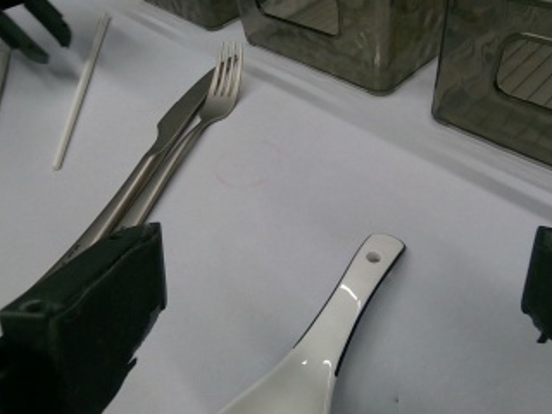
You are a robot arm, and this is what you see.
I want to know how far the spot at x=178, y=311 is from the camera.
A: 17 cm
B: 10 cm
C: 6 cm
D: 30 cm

A

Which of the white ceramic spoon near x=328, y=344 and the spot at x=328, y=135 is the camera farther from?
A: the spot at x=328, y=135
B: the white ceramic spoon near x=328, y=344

A

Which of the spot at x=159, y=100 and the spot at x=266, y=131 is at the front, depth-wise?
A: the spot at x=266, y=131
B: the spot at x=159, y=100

A

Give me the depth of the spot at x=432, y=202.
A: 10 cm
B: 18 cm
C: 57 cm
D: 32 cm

B

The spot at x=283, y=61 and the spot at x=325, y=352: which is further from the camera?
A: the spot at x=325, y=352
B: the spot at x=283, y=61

B

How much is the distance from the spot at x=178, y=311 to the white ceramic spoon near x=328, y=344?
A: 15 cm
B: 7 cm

B

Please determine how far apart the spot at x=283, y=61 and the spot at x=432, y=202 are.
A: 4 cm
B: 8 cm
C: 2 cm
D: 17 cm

D

